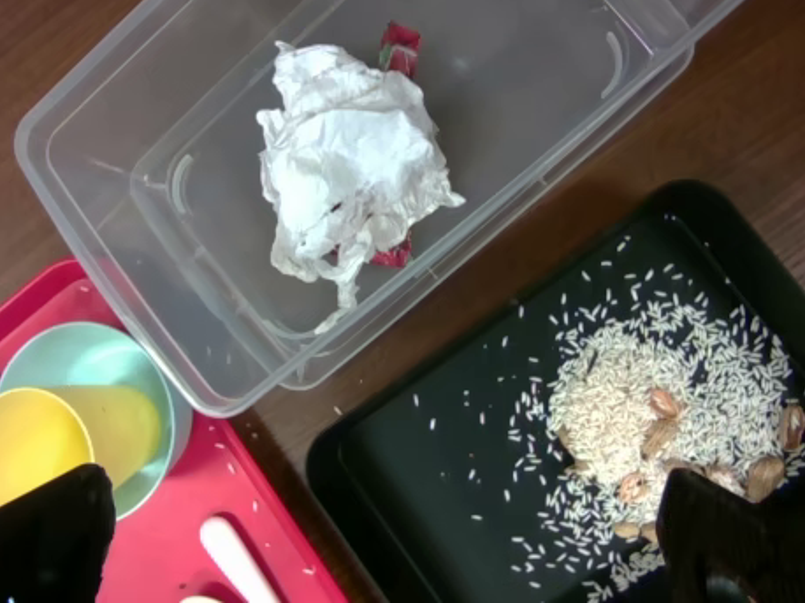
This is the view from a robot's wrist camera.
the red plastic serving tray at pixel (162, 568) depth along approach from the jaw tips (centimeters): 18.7
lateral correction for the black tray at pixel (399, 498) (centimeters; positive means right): 0.8
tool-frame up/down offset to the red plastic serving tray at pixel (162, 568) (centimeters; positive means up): -25.2
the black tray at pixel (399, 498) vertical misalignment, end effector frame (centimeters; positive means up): -19.4
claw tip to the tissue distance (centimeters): 24.2
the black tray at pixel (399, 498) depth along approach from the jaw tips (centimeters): 19.2
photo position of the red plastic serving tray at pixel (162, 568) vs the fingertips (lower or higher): lower
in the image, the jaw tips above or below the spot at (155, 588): above
